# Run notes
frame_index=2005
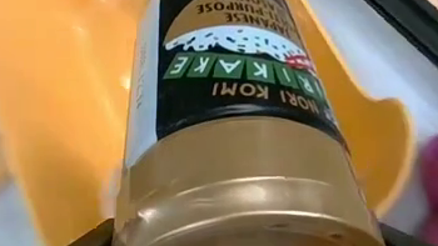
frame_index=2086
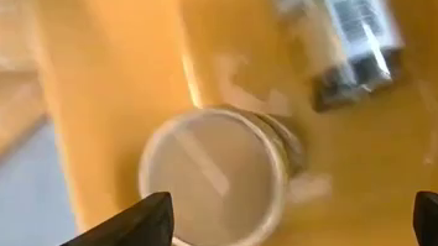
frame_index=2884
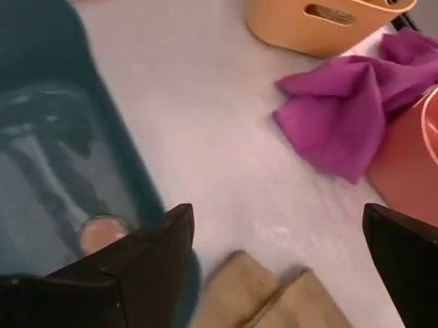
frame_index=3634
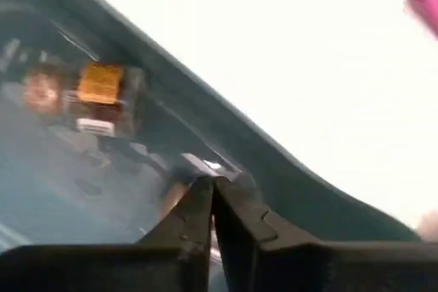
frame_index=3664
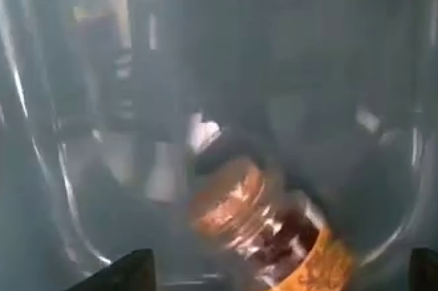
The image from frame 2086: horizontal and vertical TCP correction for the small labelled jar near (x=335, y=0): right 2.6cm, up 5.1cm
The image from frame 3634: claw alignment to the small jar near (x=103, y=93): left 5.7cm, up 2.6cm
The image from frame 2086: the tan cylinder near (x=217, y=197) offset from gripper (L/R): left 2.6cm
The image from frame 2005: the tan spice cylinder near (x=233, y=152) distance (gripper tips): 3.9cm
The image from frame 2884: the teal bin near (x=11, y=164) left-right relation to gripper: left
